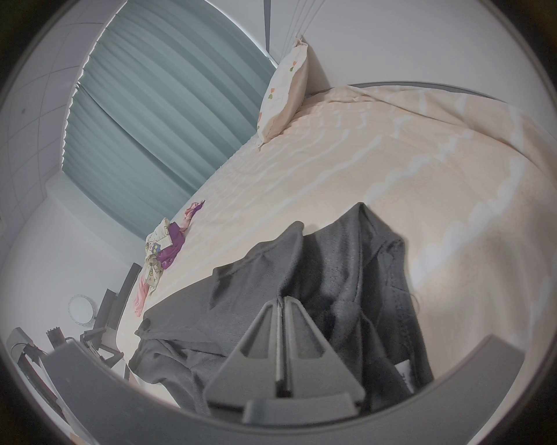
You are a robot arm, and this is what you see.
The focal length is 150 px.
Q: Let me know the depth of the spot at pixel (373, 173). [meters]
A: 0.137 m
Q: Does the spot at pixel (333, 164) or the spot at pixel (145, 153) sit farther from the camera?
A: the spot at pixel (145, 153)
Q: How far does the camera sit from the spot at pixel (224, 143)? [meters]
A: 1.405 m
